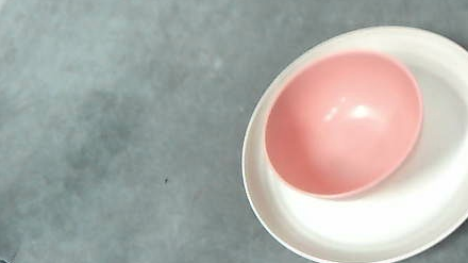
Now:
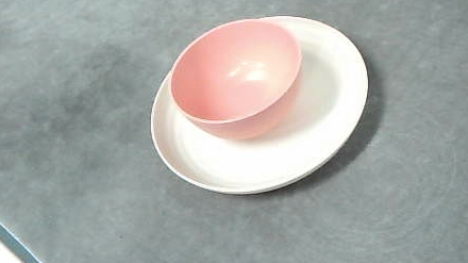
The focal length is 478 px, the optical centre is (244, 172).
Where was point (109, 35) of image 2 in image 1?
[93, 82]
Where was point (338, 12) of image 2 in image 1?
[299, 1]
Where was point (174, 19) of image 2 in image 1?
[148, 49]
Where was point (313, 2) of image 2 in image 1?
out of view
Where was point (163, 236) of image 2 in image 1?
out of view
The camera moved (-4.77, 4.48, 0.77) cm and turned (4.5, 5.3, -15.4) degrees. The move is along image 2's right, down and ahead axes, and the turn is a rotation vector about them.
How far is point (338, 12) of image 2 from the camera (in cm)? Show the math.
In image 1: (299, 1)
Lens distortion: small
Corrected for the turn = (299, 1) rotated by (-4.5, -5.3, 15.4) degrees = (291, 57)
Shift in x = 291 - 338 = -47 px
Pixels from centre = 291 - 244 = 47 px
Depth = (focal length × move right - pixels from centre × move ahead) / shift = (478 × (-4.77) - 47 × 0.77) / (-47) = (-2280.06 - 36.19) / (-47) = -2316.25 / (-47) = 49.3 cm
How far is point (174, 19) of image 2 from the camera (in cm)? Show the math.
In image 1: (148, 49)
Lens distortion: small
Corrected for the turn = (148, 49) rotated by (-4.5, -5.3, 15.4) degrees = (135, 59)
Shift in y = 59 - 19 = 40 px
Pixels from centre = 59 - 172 = -113 px
Depth = (focal length × move down - pixels from centre × move ahead) / shift = (478 × 4.48 - (-113) × 0.77) / 40 = (2141.44 - (-87.01)) / 40 = 2228.45 / 40 = 55.7 cm
